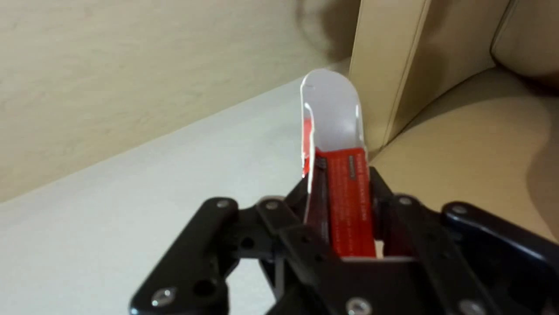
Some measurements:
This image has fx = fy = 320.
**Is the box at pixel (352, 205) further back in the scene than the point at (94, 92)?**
no

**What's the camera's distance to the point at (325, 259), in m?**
Depth: 0.087 m.

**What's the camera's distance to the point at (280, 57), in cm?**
99.4 cm from the camera.

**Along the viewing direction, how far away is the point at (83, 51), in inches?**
I'd say 25.4 in.

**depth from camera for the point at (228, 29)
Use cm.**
Looks like 82.6 cm.

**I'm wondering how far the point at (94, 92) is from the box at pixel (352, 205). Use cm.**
Around 73.1 cm.

